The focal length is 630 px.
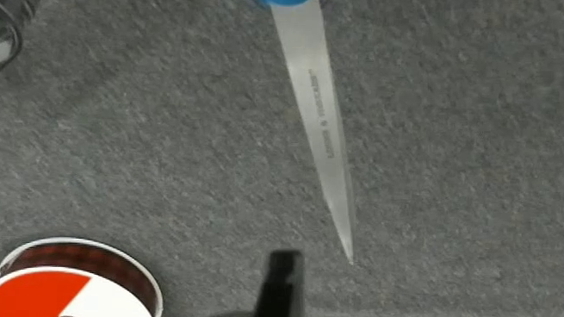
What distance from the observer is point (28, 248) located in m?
0.39

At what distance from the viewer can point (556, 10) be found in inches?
11.22

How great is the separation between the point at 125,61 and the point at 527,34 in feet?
0.62

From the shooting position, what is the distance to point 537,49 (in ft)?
0.97

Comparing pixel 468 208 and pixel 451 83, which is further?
pixel 468 208

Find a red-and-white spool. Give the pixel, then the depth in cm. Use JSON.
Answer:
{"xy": [67, 314], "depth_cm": 38.5}

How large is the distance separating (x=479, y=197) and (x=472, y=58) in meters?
0.09

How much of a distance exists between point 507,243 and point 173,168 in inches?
7.85

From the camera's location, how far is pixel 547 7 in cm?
28.4

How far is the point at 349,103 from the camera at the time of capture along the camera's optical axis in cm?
32.0

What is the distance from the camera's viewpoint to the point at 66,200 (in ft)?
1.20

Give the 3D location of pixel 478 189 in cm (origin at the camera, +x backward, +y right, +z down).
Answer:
(-34.5, 11.1, 1.7)

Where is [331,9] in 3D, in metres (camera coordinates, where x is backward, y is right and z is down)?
(-0.293, 0.023, -0.067)

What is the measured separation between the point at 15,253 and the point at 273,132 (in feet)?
0.57

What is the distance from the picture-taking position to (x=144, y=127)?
335mm

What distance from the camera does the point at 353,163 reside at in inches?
13.42

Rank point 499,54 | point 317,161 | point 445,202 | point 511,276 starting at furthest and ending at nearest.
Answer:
point 511,276 → point 445,202 → point 499,54 → point 317,161

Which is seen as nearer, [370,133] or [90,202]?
[370,133]
